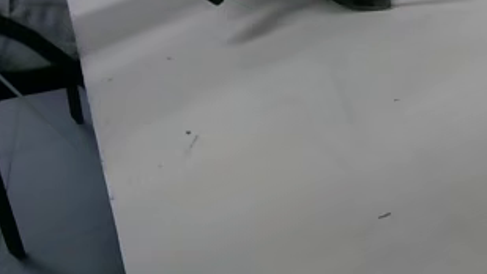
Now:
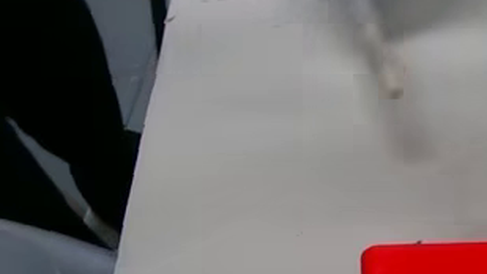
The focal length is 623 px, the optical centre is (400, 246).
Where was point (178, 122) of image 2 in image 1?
[142, 250]
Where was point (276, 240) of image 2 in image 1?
out of view
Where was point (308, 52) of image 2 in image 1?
[204, 195]
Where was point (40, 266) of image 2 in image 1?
out of view
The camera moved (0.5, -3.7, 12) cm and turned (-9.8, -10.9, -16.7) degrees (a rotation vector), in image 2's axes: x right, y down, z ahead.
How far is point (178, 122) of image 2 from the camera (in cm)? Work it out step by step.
Match in image 1: (142, 250)
Lens distortion: small
Without the rotation = (142, 250) rotated by (9.8, 10.9, 16.7) degrees = (291, 91)
Parallax in x = 291 - 178 = 113 px
Pixels from centre = 291 - 400 = -109 px
Depth = (focal length × move right - pixels from centre × move ahead) / parallax = (623 × 0.5 - (-109) × 12) / 113 = (311.5 - (-1308)) / 113 = 1619.5 / 113 = 14.3 cm
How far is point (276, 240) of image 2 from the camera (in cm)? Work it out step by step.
Match in image 1: out of view, so can't triangulate
Depth ≈ 12.1 cm
